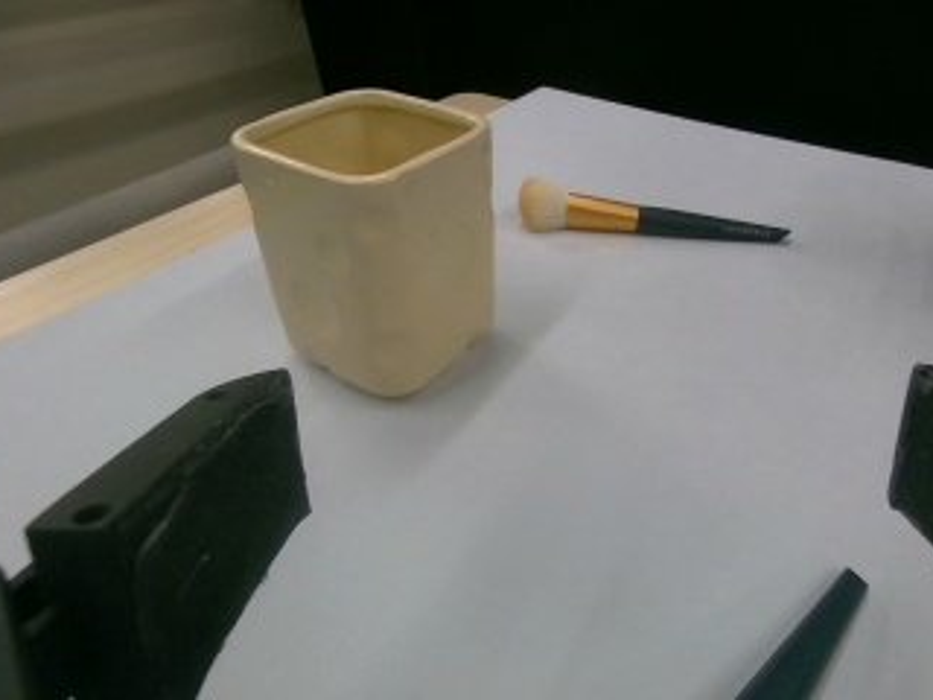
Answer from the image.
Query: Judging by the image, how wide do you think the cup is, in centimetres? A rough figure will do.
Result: 10 centimetres.
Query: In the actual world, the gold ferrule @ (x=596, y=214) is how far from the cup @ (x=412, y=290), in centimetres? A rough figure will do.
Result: 19 centimetres.
